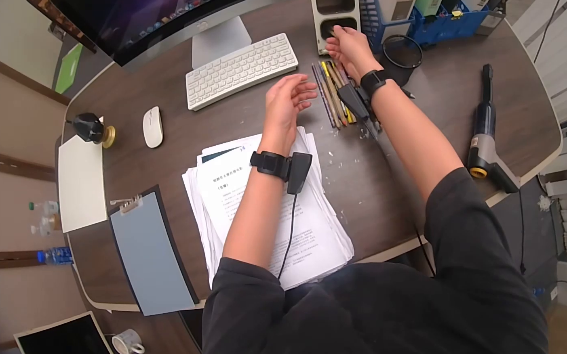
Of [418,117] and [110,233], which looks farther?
[110,233]

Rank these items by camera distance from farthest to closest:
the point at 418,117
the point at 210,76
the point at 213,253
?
the point at 210,76 > the point at 213,253 > the point at 418,117

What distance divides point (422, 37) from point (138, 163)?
803mm

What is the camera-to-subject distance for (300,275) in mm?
449

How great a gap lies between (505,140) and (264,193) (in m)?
0.610

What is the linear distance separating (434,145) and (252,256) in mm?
323

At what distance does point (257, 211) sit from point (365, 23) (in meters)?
0.481

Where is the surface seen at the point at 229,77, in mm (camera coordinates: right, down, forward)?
(-134, -236, 554)

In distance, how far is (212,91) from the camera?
55.7 cm

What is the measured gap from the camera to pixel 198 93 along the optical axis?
1.850 ft

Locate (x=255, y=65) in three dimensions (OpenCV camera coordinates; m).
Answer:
(-0.074, -0.264, 0.547)

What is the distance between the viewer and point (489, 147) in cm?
40.0

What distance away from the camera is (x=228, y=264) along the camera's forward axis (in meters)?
0.372

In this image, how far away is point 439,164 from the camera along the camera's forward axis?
0.975 ft

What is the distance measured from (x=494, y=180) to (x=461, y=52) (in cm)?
37.0

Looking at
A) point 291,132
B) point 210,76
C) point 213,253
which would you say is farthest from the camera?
point 210,76

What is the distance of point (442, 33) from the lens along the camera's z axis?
1.514 ft

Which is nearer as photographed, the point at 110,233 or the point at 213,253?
the point at 213,253

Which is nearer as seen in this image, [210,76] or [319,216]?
[319,216]

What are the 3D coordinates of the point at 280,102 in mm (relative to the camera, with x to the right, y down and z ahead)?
(-7, -120, 390)

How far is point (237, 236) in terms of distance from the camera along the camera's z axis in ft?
1.268

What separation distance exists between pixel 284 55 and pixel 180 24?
0.424 m

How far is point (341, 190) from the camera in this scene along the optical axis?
1.639 ft
